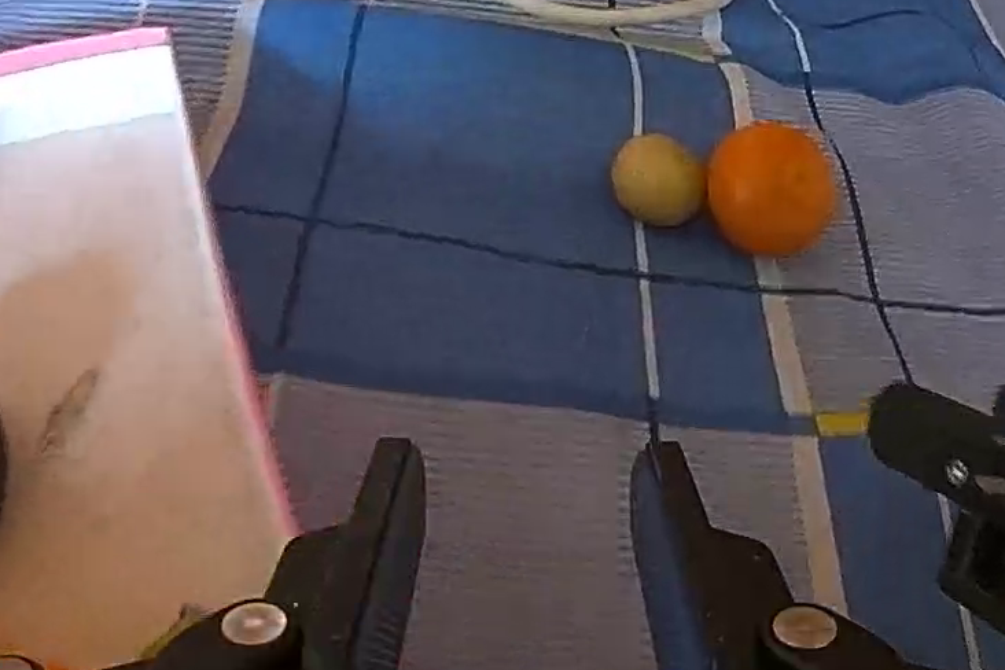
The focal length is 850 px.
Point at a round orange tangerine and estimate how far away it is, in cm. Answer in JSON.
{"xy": [772, 188], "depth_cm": 23.3}
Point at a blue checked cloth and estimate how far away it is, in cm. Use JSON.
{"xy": [477, 164], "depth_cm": 25.7}
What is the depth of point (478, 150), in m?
0.260
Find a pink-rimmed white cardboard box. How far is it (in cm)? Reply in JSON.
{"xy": [120, 246], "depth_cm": 21.0}
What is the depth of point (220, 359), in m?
0.193
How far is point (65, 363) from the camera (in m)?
0.184
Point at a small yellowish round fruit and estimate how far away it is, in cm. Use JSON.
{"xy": [658, 177], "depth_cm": 24.5}
